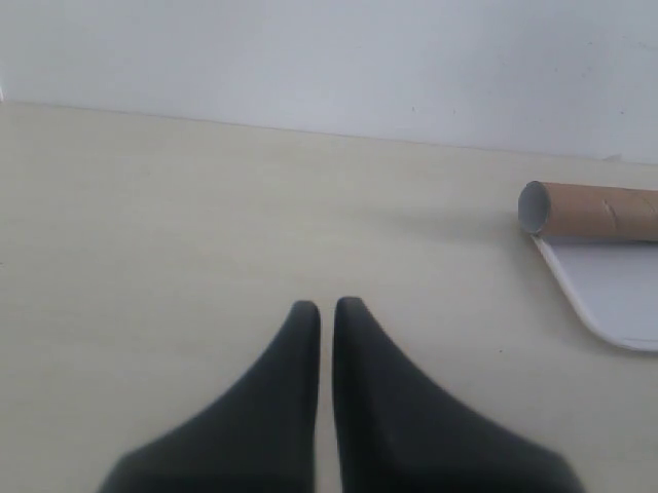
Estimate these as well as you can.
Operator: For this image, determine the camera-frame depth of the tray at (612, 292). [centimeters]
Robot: 43.3
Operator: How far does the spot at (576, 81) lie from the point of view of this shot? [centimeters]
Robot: 62.2
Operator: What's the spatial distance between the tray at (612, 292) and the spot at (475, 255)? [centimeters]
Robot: 11.4
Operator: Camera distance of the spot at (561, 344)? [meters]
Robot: 0.378
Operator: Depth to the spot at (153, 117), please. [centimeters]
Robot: 67.6
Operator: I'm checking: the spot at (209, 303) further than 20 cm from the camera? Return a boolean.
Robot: true
